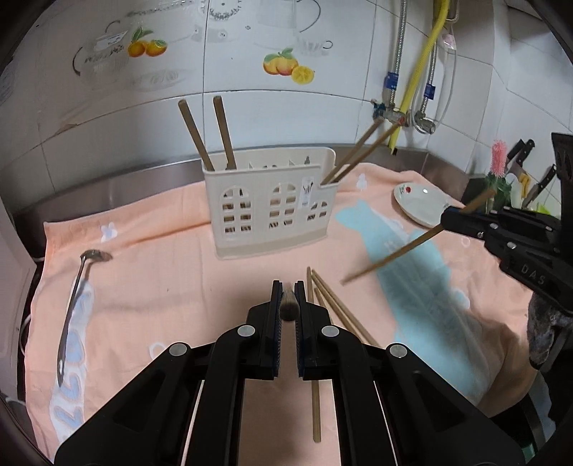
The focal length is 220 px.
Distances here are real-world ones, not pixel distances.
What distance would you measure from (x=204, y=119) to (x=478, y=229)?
0.391 meters

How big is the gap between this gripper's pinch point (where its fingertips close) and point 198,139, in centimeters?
16.6

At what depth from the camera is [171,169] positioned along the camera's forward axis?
1.038ft

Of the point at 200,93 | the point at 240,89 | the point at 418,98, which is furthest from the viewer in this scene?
the point at 418,98

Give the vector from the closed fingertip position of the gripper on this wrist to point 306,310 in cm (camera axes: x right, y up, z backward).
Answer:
(0.8, 0.0, 3.9)

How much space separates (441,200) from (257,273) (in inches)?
20.17

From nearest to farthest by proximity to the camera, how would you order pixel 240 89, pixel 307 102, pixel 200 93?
1. pixel 200 93
2. pixel 240 89
3. pixel 307 102

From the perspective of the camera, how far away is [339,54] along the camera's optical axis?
315 mm

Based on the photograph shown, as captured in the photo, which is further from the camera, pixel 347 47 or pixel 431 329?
pixel 347 47

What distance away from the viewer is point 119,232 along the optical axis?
30.9 cm

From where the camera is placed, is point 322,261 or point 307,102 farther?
point 307,102

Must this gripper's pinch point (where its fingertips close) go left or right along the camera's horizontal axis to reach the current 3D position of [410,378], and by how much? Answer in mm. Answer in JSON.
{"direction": "right", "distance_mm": 35}

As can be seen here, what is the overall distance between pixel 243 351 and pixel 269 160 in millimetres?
284

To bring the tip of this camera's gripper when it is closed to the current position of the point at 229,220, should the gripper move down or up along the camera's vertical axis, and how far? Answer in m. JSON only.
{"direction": "up", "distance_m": 0.049}

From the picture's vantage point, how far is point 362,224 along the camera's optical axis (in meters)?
0.426

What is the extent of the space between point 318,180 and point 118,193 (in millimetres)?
332

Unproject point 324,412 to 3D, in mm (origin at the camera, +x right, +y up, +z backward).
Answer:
(37, -185, -168)

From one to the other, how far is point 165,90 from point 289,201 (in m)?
0.268

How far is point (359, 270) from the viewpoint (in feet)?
1.083

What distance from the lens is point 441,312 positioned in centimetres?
26.6

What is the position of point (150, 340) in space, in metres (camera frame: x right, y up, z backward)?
(-0.165, -0.130, -0.203)

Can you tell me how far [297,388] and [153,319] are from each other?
0.190 m

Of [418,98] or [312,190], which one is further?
[418,98]

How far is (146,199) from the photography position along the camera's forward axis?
12.59 inches

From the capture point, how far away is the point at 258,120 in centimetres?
35.6

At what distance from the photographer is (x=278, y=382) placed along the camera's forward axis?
19.3cm

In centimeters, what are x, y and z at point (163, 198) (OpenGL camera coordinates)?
(-21.3, 5.7, -33.0)
